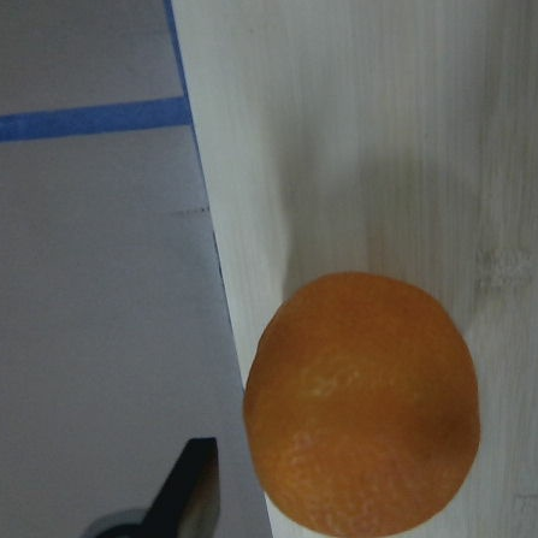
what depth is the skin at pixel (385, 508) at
It's 0.15 m away.
